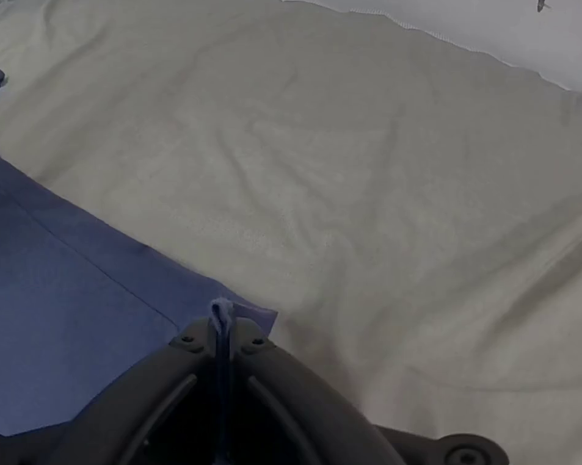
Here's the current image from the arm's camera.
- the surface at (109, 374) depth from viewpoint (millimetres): 153
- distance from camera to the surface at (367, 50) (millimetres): 510
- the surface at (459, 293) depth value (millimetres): 213
